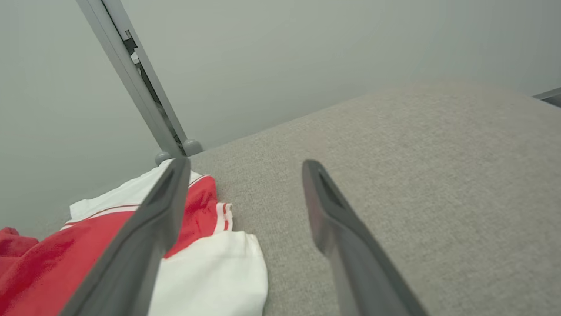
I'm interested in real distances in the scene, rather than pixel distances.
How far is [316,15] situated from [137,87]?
1.277 ft

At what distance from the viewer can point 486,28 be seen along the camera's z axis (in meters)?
0.659

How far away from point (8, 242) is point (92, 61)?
0.413 metres

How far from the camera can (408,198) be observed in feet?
0.709

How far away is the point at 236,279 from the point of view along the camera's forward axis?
174 mm

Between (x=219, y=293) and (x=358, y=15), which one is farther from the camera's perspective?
(x=358, y=15)

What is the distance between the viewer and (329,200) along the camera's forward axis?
8.9cm

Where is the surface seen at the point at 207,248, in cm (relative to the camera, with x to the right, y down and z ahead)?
(-4.7, 5.8, 18.2)

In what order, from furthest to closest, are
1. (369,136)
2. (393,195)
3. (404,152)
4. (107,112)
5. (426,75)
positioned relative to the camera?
(426,75), (107,112), (369,136), (404,152), (393,195)

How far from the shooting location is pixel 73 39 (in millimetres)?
485

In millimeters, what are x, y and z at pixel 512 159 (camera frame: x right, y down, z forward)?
(173, 1, 228)

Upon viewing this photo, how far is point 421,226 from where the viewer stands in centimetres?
19.5

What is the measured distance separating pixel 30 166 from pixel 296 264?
27.17 inches

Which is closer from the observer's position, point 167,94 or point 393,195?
point 393,195

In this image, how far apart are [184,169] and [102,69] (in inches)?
22.02

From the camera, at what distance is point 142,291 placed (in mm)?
64

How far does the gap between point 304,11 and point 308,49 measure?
0.073 meters

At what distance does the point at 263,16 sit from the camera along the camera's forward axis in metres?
0.551

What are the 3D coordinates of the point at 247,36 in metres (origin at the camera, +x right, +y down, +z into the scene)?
(-0.065, -0.243, 0.563)

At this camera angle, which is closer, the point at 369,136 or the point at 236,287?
the point at 236,287

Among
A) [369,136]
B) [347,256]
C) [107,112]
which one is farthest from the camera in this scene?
[107,112]

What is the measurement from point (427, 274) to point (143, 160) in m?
0.618

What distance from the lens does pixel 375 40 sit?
62.3 centimetres
